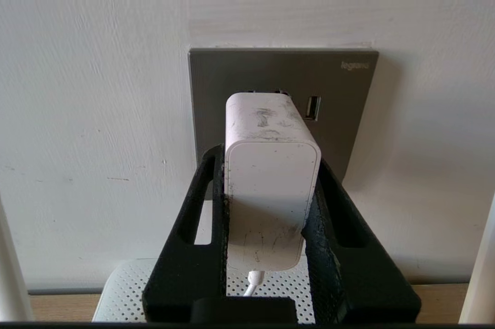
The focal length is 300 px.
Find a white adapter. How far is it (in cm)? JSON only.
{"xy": [273, 155], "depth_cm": 9.0}
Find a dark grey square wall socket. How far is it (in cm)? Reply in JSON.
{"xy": [322, 76], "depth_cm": 14.3}
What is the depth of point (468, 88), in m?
0.16
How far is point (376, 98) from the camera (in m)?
0.16
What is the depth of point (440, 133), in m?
0.17
